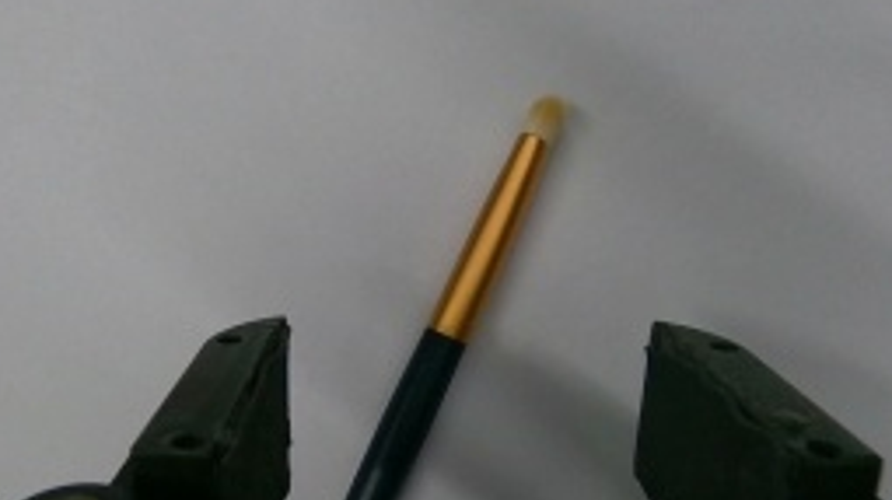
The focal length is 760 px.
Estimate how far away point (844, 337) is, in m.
0.12
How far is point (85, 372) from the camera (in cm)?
14.3
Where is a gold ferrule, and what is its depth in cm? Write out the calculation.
Position in the image: (491, 239)
Edge pixels: (447, 332), (536, 138)
Size in pixels = sqrt((536 - 447)^2 + (332 - 138)^2) = 213 px
Real size ≈ 3.6 cm
Depth = focal length * real size / size in pixels = 760 * 3.6 / 213 = 12.8 cm
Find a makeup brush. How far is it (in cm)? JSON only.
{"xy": [425, 379], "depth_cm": 13.0}
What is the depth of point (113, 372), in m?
0.14
